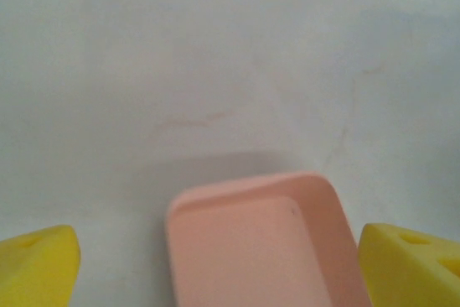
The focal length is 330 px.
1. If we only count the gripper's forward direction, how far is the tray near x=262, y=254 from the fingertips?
~0.114 m
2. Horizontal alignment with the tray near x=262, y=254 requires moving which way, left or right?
Right
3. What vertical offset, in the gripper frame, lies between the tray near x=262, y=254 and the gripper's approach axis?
Down 0.132 m
